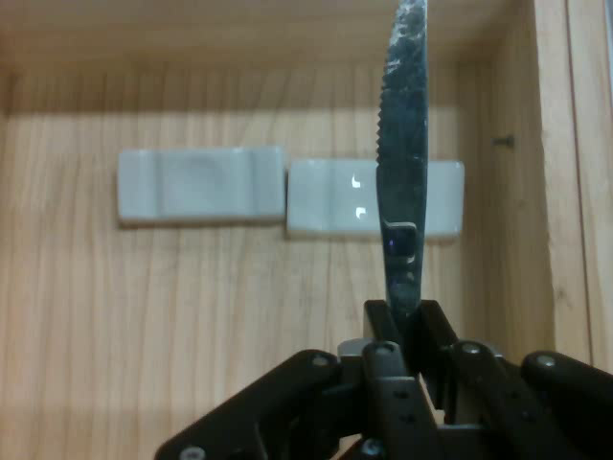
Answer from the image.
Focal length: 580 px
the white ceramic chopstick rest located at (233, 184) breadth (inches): 1.8
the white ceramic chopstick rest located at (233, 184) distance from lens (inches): 14.4
